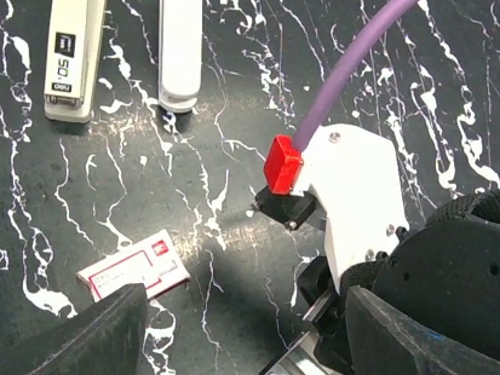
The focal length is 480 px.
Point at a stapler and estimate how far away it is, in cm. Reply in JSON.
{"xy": [180, 4], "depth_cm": 34.2}
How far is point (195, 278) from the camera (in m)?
0.35
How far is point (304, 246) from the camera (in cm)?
37.9
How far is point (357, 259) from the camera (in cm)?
22.3
